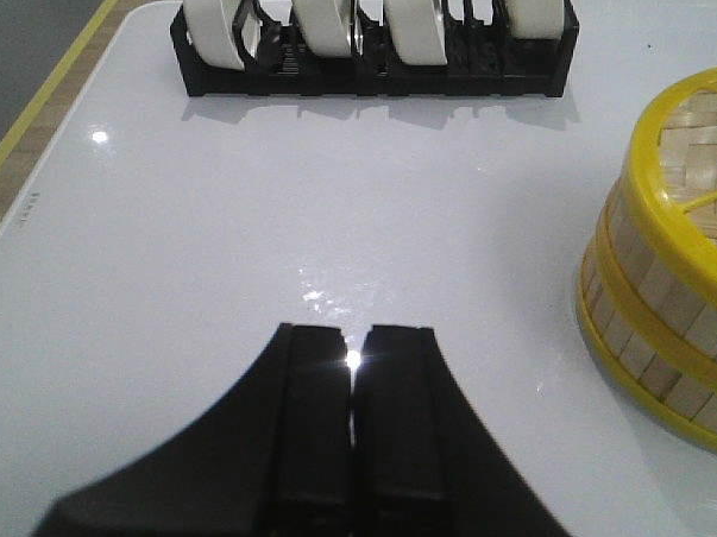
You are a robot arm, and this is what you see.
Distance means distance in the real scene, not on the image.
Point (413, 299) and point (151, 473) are 387 millimeters apart.
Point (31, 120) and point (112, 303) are 1762 millimeters apart.
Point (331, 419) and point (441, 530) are 22 millimeters apart.
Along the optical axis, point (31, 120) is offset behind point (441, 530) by 1825 millimeters.
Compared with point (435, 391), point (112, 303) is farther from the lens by 364 millimeters.
